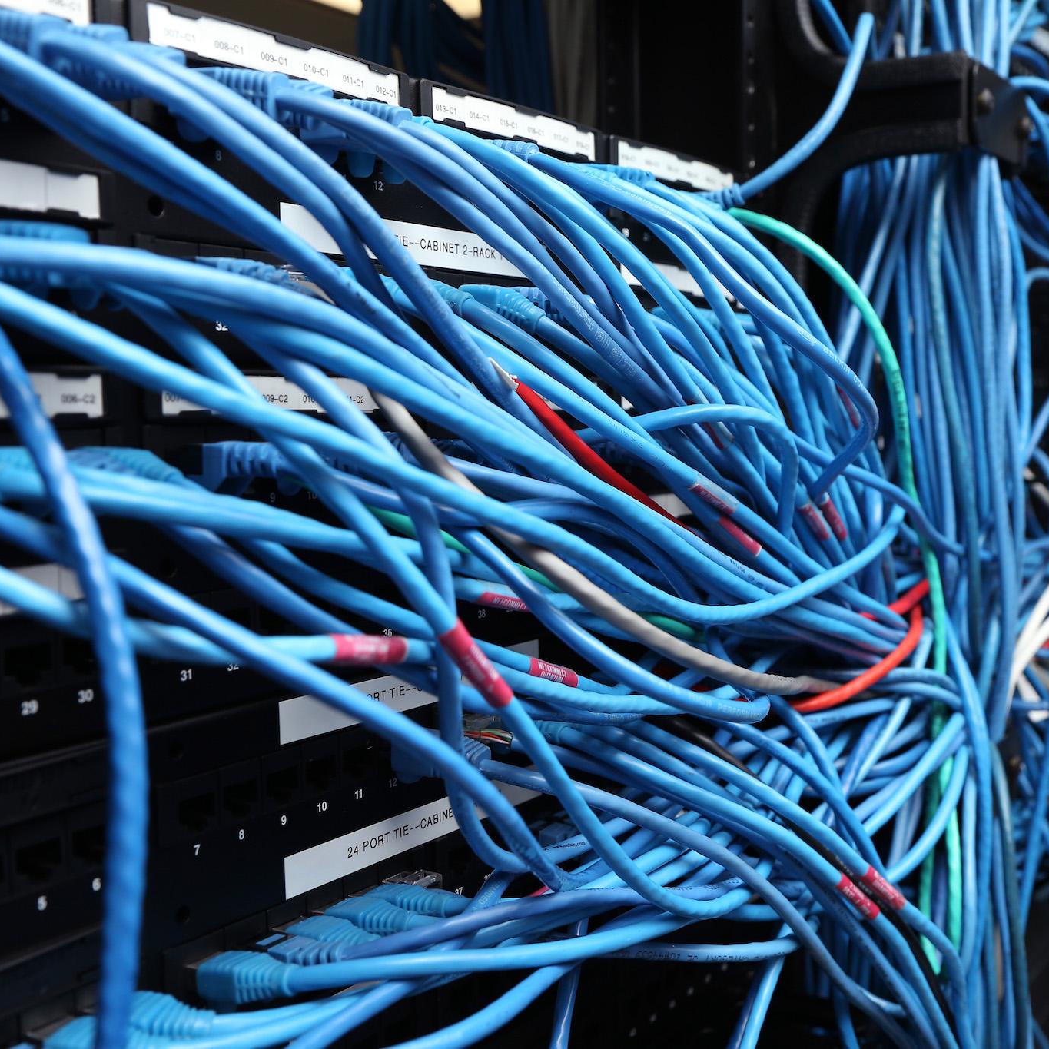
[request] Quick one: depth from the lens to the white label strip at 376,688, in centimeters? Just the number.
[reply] 30.7
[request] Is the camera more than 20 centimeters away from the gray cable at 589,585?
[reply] Yes
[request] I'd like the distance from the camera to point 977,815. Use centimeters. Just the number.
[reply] 39.7
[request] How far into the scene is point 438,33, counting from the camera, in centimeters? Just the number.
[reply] 43.2
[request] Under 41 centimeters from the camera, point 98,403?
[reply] Yes
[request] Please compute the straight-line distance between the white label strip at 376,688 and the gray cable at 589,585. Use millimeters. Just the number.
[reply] 75
